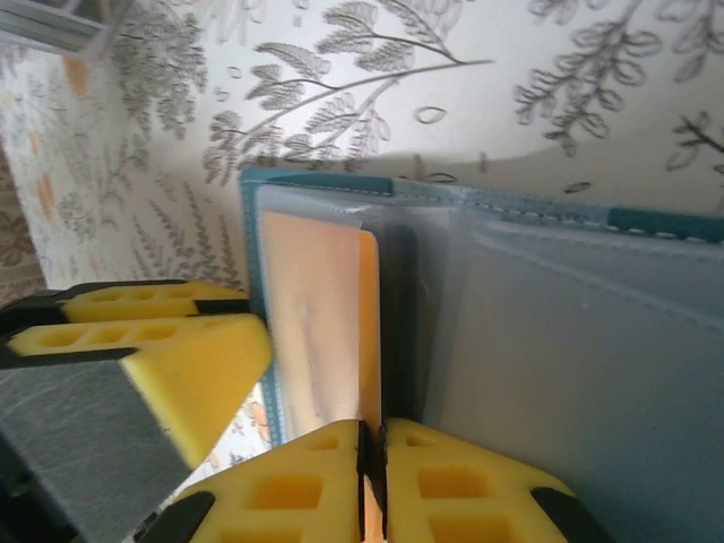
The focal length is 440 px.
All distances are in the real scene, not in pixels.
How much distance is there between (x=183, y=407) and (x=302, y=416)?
1.40 inches

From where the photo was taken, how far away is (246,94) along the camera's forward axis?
0.12 m

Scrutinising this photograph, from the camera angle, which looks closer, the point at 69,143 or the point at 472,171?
the point at 472,171

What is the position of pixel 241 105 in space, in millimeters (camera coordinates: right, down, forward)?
(-36, -48, 128)

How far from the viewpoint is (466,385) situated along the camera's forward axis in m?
0.08

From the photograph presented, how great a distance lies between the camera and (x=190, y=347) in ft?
0.37

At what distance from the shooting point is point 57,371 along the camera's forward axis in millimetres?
99

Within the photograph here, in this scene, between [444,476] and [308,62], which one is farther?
[308,62]

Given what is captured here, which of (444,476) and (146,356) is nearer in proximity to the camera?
(444,476)

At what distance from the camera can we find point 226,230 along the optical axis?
0.15 m

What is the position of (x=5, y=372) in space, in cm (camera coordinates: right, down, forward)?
(-8.0, 2.2, 9.7)

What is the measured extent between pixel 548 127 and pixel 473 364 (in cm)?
4.1

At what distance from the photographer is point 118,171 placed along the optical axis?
8.70 inches

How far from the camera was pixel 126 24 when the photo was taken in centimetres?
17.1

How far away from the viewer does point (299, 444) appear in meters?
0.08

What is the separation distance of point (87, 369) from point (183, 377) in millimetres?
21

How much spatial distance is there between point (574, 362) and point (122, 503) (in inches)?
4.45
